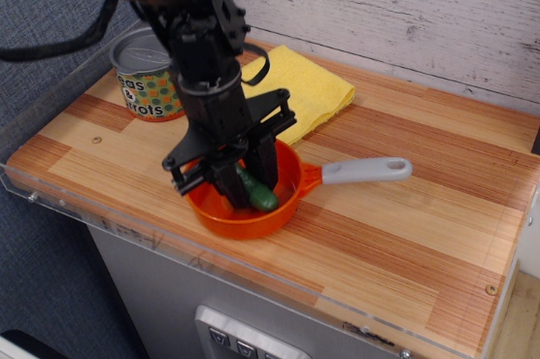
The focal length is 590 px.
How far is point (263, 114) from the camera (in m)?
0.405
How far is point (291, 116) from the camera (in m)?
0.430
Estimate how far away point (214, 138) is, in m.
0.392
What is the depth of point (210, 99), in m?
0.367
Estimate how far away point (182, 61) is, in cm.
35.4
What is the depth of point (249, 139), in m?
0.417
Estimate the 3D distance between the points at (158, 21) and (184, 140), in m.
0.087
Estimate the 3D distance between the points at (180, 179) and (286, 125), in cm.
8.8
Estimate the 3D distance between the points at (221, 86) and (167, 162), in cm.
6.7
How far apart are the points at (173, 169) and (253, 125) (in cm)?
6.1
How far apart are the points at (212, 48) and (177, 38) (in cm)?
2.1
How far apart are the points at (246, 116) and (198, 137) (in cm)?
3.6
